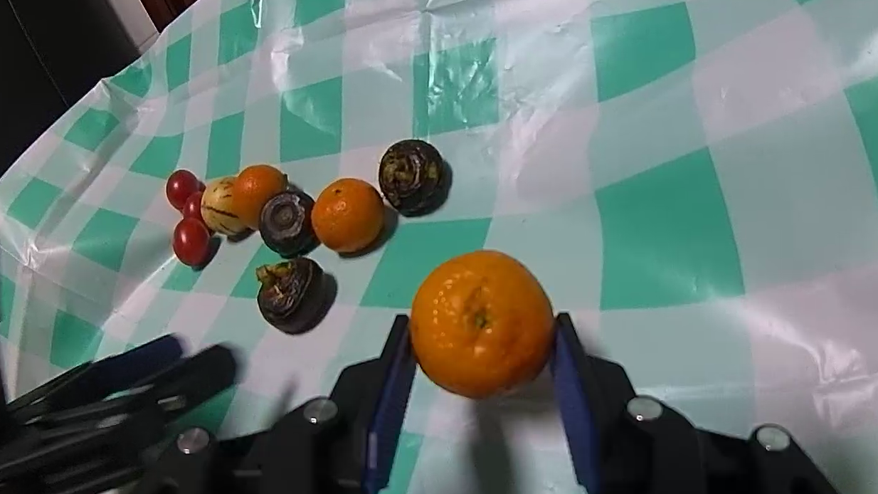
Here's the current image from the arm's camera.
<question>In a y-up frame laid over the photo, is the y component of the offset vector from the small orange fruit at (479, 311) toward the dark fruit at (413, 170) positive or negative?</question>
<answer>Positive.</answer>
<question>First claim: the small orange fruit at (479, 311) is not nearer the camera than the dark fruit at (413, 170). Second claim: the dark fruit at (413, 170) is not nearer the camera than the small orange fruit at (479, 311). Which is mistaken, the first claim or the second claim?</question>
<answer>The first claim.</answer>
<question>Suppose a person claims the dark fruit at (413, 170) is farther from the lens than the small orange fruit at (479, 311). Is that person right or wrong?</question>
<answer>Right.</answer>
